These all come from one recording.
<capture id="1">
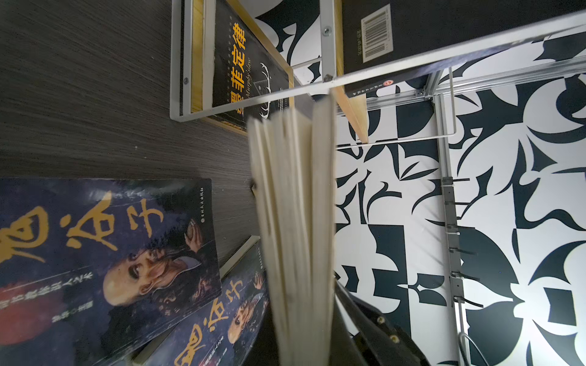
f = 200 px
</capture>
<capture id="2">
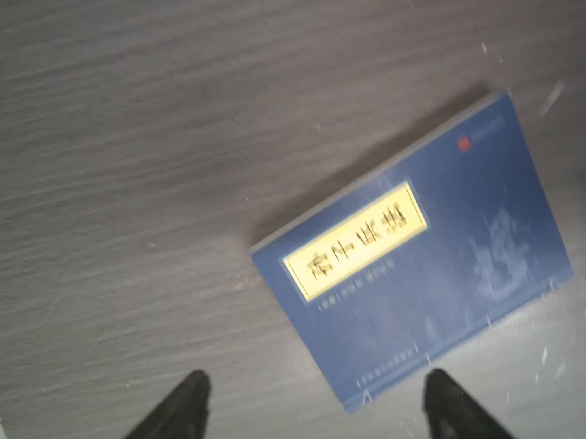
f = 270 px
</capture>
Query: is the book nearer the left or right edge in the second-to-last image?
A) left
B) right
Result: A
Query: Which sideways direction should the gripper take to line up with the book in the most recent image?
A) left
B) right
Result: B
